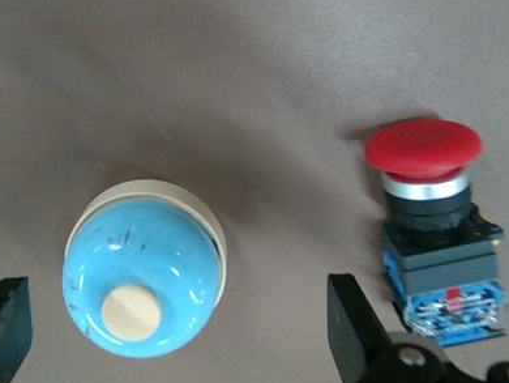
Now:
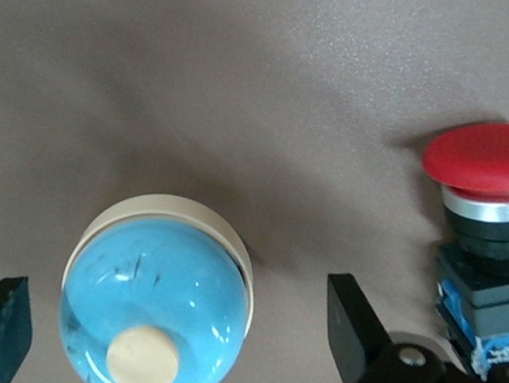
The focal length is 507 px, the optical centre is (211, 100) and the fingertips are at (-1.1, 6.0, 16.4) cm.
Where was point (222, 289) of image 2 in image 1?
[198, 259]
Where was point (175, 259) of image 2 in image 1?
[159, 232]
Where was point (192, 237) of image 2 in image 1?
[174, 215]
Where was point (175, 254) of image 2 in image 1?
[159, 228]
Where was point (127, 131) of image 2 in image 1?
[121, 124]
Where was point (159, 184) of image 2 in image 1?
[147, 170]
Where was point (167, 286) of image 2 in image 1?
[151, 253]
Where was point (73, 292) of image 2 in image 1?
[74, 259]
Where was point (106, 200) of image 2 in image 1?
[103, 184]
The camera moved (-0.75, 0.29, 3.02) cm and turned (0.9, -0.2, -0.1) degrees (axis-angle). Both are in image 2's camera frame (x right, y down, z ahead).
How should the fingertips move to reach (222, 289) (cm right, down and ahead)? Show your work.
Match in image 1: (198, 259)
Lens distortion: small
With the camera's turn undone = (198, 259) rotated by (-0.9, 0.2, 0.1) degrees = (199, 268)
Parallax in x = 199 - 222 = -23 px
Pixels from centre = 199 - 211 = -12 px
Depth = (focal length · move right - pixels from centre · move ahead) / parallax = (507 · (-0.75) - (-12) · 3.02) / (-23) = (-380.25 - (-36.24)) / (-23) = -344.01 / (-23) = 15.0 cm
Right of the camera = (x - centre x) · depth / focal length = (222 - 211) · 15.0 / 507 = 0.3 cm
Down from the camera = (y - centre y) · depth / focal length = (289 - 100) · 15.0 / 507 = 5.6 cm
From the fingertips = (right, down, depth) - fingertips = (0.3, 5.6, 15.0) - (-1.1, 6.0, 16.4) = (1.4, -0.4, -1.4) cm
Between the fingers? yes
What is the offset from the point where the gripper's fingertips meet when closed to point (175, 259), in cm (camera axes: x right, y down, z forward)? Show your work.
Match in image 1: (159, 232)
Lens distortion: small
With the camera's turn undone = (159, 232) rotated by (-0.9, 0.2, 0.1) degrees = (160, 240)
Parallax in y = 240 - 259 = -19 px
Pixels from centre = 240 - 100 = 140 px
Depth = (focal length · move down - pixels from centre · move ahead) / parallax = (507 · 0.29 - 140 · 3.02) / (-19) = (147.03 - 422.8) / (-19) = -275.77 / (-19) = 14.5 cm
Right of the camera = (x - centre x) · depth / focal length = (175 - 211) · 14.5 / 507 = -1.0 cm
Down from the camera = (y - centre y) · depth / focal length = (259 - 100) · 14.5 / 507 = 4.5 cm
From the fingertips = (right, down, depth) - fingertips = (-1.0, 4.5, 14.5) - (-1.1, 6.0, 16.4) = (0.1, -1.5, -1.9) cm
Between the fingers? maybe
